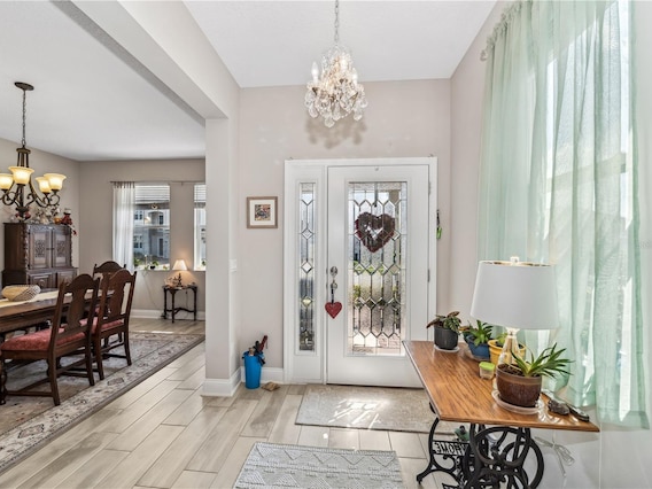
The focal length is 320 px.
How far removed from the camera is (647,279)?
1.00 metres

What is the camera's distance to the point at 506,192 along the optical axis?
175 cm

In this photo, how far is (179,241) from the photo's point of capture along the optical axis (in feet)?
19.0

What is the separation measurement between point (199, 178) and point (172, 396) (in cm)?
402

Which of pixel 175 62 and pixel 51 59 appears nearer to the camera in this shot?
pixel 175 62

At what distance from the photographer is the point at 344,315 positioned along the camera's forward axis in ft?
10.3

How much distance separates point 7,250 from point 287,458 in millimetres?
5305

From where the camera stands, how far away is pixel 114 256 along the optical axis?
229 inches

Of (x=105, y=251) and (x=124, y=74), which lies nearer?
(x=124, y=74)

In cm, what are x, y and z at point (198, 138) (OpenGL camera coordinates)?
(-193, 160, -472)

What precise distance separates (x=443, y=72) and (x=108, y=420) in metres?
4.08

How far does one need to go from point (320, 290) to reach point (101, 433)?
2.03 metres

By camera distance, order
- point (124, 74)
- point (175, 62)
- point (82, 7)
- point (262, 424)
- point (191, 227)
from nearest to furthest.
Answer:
point (82, 7)
point (175, 62)
point (262, 424)
point (124, 74)
point (191, 227)

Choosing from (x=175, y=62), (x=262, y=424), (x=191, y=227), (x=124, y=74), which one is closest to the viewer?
(x=175, y=62)

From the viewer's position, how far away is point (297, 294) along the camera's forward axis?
10.3ft

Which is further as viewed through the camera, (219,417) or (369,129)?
(369,129)

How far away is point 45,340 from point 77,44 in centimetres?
249

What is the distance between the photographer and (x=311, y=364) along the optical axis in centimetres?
315

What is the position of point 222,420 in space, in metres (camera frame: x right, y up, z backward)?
(-0.82, -1.38, -2.47)

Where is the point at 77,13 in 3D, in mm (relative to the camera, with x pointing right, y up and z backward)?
(-1684, 1564, -2080)

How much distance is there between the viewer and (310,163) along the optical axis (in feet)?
10.1

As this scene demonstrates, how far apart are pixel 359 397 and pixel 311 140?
96.3 inches

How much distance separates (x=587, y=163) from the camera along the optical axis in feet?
3.94
